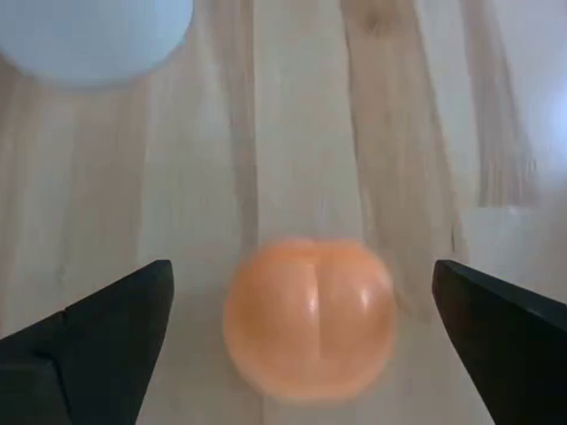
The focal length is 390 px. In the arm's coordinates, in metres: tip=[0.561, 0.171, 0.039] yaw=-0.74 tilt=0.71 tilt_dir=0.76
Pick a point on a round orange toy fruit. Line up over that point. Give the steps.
Round orange toy fruit: at (308, 313)
Spot straight below the gripper: (316, 279)
Gap right in the image: about -0.002 m
Gap up in the image: about -0.010 m
Image right, in the arm's axes = (cos(yaw), sin(yaw)) = (cos(-0.74), sin(-0.74)) = (0.738, -0.674)
Image up, in the arm's axes = (-sin(yaw), cos(yaw)) = (0.674, 0.738)
Move = gap right * image right + gap up * image up = -0.002 * (0.738, -0.674) + (-0.010) * (0.674, 0.738) = (-0.008, -0.006) m
Goal = tip + move = (0.561, 0.171) + (-0.008, -0.006) = (0.553, 0.165) m
Length of the move = sqrt((-0.008)^2 + (-0.006)^2) = 0.010 m
Already lined up (within 0.02 m)? 0.010 < 0.02, so yes
